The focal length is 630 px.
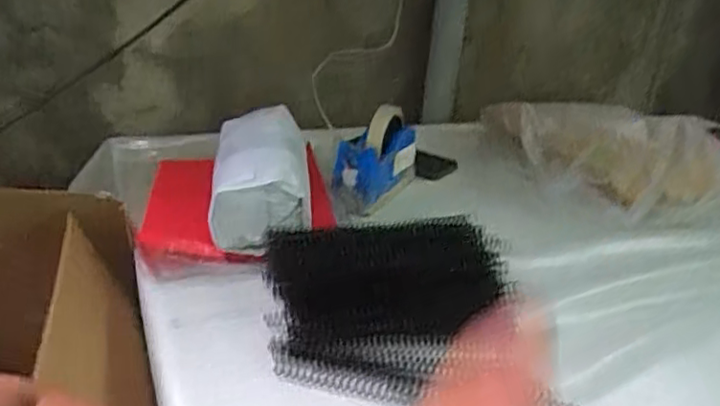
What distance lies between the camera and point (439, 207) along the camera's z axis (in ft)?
3.001

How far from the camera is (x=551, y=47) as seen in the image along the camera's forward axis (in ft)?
4.273

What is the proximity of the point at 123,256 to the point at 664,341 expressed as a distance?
0.552m

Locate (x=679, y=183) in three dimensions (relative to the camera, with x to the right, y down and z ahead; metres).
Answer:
(0.420, -0.026, 0.832)

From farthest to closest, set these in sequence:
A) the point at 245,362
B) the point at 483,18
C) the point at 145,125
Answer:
1. the point at 145,125
2. the point at 483,18
3. the point at 245,362

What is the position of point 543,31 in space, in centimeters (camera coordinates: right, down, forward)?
(36.8, -34.5, 127.1)

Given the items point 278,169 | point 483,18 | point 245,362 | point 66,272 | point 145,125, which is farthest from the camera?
point 145,125

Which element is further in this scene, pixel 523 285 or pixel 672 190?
pixel 672 190

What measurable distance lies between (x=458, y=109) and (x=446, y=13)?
9.27 inches

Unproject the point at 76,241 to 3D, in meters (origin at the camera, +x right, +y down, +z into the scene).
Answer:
(-0.307, 0.042, 0.684)

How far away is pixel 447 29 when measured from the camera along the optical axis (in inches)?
46.61

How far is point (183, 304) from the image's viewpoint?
58.7 cm

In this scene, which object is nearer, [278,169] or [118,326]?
[278,169]

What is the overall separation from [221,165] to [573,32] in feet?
2.939

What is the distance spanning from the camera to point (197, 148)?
896mm

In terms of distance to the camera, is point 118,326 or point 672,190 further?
point 672,190

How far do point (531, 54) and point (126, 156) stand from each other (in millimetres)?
838

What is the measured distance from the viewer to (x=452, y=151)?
105.0 centimetres

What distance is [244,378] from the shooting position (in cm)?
52.1

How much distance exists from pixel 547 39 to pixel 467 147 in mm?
388

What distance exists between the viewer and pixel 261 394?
1.669 ft

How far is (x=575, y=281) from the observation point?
0.678m

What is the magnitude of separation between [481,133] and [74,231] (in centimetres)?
66.2
